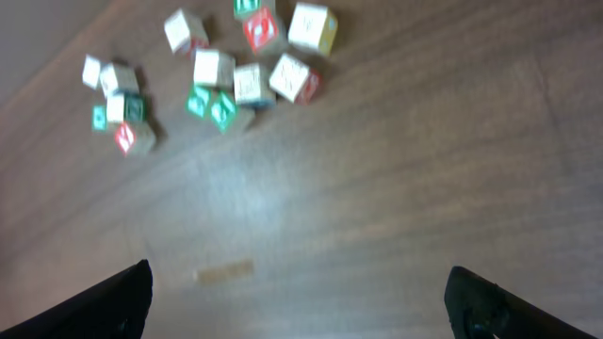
Query: Farther one, the point at column 89, row 149 or the point at column 374, row 325?
Result: point at column 89, row 149
Query: Farther one, the point at column 476, row 296 or the point at column 527, row 294?
Result: point at column 527, row 294
Query: Farther one, the point at column 37, row 215 or the point at column 334, row 54?
Result: point at column 37, row 215
Query: Can you tell how far the point at column 60, row 263 is from the camera in cm? Round it. Number only.
Result: 48
Query: Now find how far the point at column 476, row 296 is from the point at column 37, row 215. Give it in cm. Round it. Number only.
Result: 64
